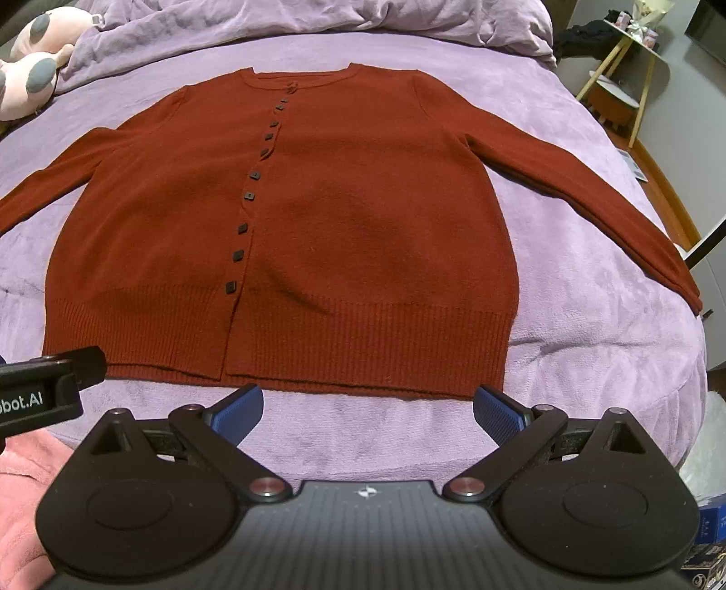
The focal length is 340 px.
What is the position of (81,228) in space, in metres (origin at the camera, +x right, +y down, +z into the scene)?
(-0.320, -0.090, 0.270)

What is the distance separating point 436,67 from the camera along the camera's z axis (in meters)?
0.504

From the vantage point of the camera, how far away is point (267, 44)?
54.1 centimetres

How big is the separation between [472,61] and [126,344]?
756 millimetres

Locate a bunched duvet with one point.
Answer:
(317, 17)

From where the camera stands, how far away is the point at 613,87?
4.270 feet

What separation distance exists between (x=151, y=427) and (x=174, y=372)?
0.181m

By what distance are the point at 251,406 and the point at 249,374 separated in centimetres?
13.3

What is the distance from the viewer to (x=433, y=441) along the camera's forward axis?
0.222m

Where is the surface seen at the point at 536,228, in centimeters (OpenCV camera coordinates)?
(17.9, -8.6, 31.9)

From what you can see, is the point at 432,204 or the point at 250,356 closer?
the point at 250,356

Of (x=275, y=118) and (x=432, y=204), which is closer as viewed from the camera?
(x=432, y=204)

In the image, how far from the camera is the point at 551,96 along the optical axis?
1.671ft

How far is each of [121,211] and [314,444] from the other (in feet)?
0.995

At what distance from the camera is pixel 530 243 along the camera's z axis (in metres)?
0.308

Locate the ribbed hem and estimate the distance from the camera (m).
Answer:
(317,344), 0.245 m

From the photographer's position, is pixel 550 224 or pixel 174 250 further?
pixel 550 224

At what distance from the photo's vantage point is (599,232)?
323 mm

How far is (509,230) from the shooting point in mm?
315
